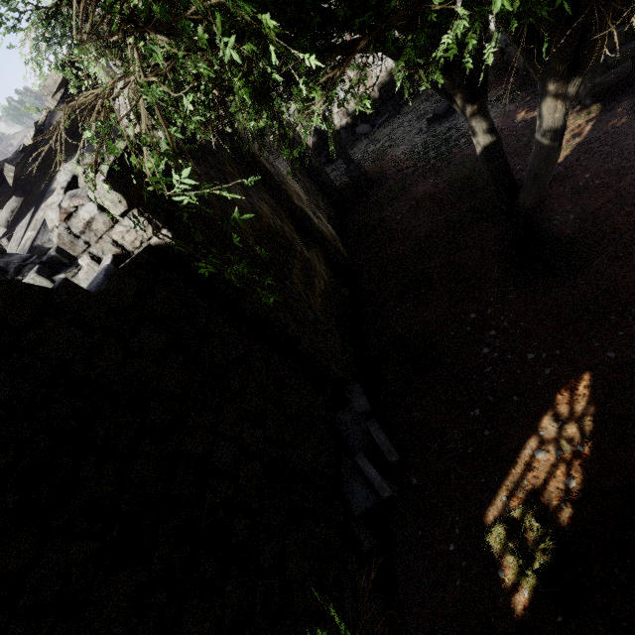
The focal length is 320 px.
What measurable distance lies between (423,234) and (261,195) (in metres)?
5.21

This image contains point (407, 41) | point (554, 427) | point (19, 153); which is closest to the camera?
point (407, 41)

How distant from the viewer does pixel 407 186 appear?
1219 centimetres

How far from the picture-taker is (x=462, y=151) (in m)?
11.2

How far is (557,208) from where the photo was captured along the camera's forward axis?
296 inches

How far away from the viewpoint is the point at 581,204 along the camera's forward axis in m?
7.12

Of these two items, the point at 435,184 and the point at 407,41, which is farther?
the point at 435,184

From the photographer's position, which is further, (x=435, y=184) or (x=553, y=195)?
(x=435, y=184)

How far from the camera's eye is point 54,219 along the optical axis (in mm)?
4012

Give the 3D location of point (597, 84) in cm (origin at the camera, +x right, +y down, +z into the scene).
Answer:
(731, -607, 828)

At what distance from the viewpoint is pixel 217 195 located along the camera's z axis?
5855 mm

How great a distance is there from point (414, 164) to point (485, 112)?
8.11 metres

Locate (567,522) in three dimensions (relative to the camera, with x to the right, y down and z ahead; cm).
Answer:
(347, 285, 441)

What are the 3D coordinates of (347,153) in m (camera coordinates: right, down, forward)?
(1.27, -6.89, 13.31)

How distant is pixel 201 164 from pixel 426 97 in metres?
15.2

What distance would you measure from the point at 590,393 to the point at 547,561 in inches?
101

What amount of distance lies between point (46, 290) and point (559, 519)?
682 centimetres

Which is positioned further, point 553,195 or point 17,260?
point 553,195

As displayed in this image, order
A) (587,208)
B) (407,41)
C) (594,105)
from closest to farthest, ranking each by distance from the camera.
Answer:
(407,41) → (587,208) → (594,105)

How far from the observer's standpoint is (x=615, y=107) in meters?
8.20

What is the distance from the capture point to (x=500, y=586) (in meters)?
4.45

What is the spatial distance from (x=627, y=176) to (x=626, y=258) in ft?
7.80

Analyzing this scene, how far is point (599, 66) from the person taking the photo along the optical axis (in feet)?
26.3
